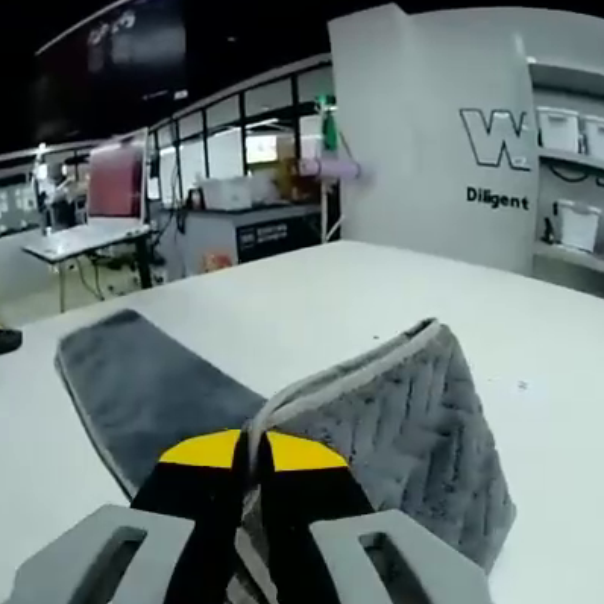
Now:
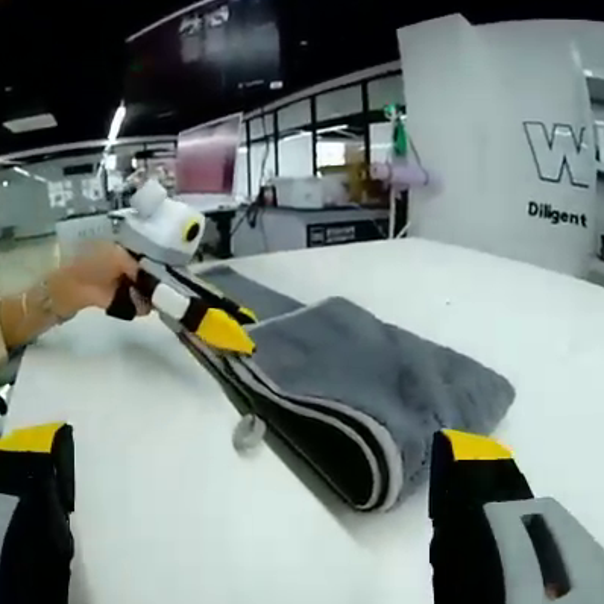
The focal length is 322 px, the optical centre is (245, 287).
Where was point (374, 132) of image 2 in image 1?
[304, 125]
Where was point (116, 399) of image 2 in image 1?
[15, 490]
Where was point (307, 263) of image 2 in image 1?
[222, 288]
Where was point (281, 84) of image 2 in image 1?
[186, 93]
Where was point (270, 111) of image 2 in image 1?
[198, 109]
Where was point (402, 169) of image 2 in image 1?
[333, 163]
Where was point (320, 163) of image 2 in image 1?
[250, 159]
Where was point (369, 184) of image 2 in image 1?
[299, 180]
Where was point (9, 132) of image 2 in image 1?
out of view
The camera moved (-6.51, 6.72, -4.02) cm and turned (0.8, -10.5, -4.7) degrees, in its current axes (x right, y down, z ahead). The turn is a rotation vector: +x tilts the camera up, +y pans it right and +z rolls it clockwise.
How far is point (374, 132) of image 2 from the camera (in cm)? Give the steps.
Same point in image 1: (304, 125)
Lens distortion: too large to triangulate
Estimated depth ≈ 346.9 cm
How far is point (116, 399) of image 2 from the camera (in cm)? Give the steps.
Same point in image 1: (15, 490)
Lens distortion: too large to triangulate
Estimated depth ≈ 26.2 cm
